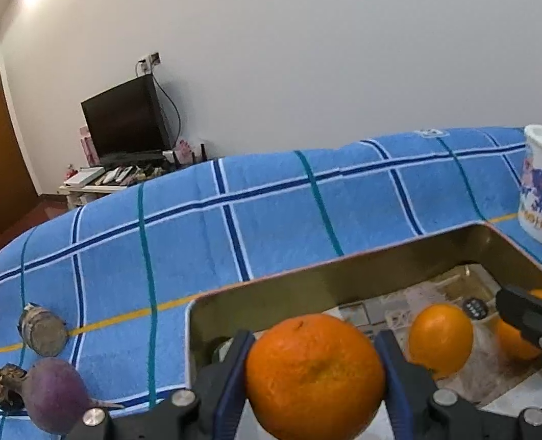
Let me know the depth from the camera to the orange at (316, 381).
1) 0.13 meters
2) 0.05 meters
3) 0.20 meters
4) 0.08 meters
4
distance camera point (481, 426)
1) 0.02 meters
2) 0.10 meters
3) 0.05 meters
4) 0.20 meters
3
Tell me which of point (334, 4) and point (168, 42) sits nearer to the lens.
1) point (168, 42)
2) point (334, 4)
2
